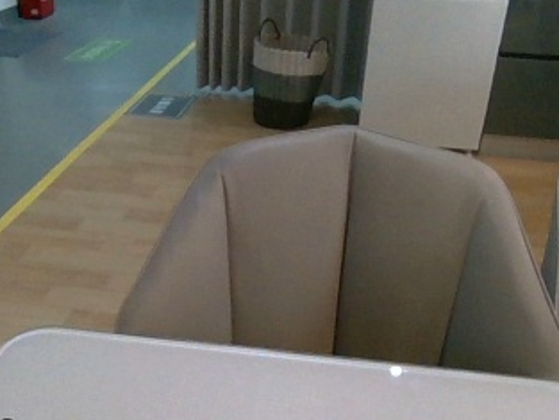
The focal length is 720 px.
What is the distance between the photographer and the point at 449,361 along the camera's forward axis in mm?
802

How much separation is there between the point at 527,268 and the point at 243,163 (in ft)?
1.06

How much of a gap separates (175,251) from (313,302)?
0.549 feet

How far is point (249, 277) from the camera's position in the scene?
0.81m

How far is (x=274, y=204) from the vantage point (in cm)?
79.9

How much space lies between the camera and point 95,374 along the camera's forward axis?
68.1 centimetres

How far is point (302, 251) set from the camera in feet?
2.64

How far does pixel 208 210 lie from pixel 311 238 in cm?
11.9

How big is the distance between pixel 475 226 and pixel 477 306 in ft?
0.28

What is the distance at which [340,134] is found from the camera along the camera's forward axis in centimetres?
80.7

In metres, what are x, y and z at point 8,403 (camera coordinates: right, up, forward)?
(-0.251, -0.178, 0.634)

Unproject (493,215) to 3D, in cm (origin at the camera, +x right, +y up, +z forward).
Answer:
(22.5, -0.7, 76.4)

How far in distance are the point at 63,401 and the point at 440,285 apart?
417 millimetres

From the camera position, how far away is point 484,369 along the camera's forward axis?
76.9cm

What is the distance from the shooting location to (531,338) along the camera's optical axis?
2.398 ft

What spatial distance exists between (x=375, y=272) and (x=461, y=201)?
12.0 cm

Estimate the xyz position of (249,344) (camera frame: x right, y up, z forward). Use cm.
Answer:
(-3.6, -15.8, 83.0)

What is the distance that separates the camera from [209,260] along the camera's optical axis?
0.80m
